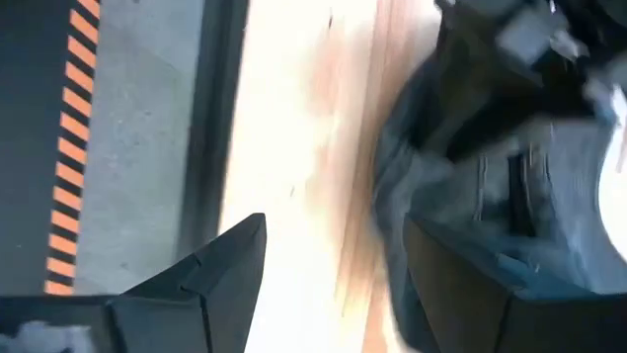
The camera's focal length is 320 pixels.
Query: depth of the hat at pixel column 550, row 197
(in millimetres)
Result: 212 mm
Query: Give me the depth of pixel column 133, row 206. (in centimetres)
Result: 14.7 cm
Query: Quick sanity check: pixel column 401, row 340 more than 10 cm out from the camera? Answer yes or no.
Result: yes
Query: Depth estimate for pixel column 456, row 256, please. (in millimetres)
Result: 76 mm
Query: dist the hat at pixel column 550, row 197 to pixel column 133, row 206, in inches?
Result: 9.8 in
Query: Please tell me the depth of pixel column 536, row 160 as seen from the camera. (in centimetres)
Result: 21.4 cm
